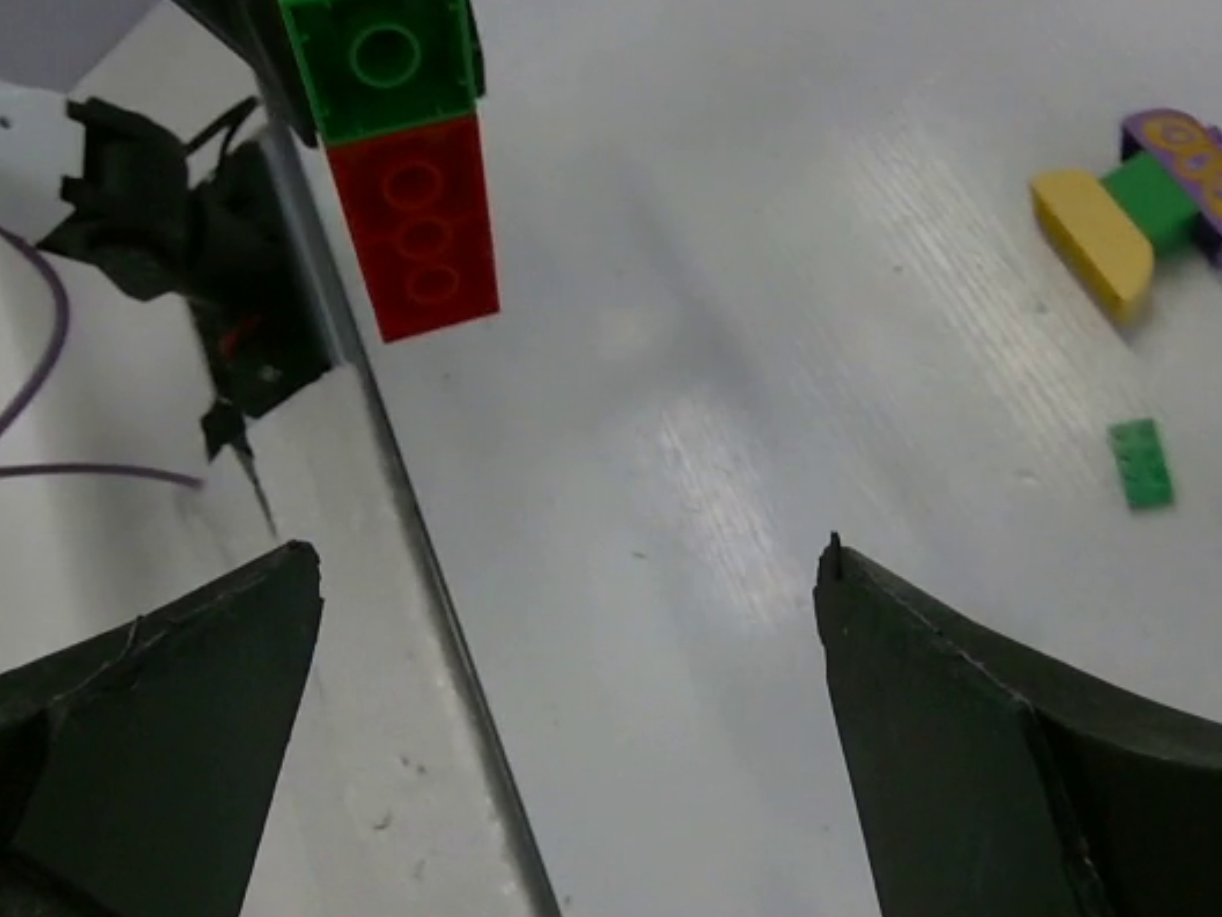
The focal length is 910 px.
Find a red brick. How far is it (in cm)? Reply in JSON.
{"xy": [422, 225], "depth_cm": 20.6}
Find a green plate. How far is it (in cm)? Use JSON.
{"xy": [1139, 464], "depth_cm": 34.5}
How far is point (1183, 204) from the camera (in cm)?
33.3
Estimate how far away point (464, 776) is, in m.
0.462
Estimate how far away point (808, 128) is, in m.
0.446
